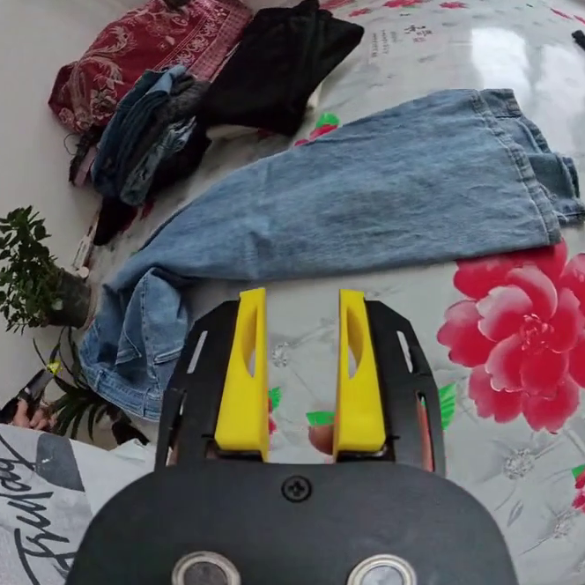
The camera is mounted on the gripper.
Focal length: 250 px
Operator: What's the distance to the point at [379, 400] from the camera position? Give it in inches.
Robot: Seen from the camera, the point at [379, 400] lies at a depth of 2.7 inches.
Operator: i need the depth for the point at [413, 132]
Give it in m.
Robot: Measured from the camera, the point at [413, 132] is 0.283 meters away.
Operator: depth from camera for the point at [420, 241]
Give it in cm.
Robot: The point at [420, 241] sits 25.7 centimeters from the camera.
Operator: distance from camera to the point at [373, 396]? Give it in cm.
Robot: The estimated depth of the point at [373, 396] from the camera is 6.9 centimeters.
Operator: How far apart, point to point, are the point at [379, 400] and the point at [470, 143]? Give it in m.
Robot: As the crow flies, the point at [379, 400] to the point at [470, 143] is 0.353 meters.
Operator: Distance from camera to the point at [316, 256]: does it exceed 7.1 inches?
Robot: Yes.
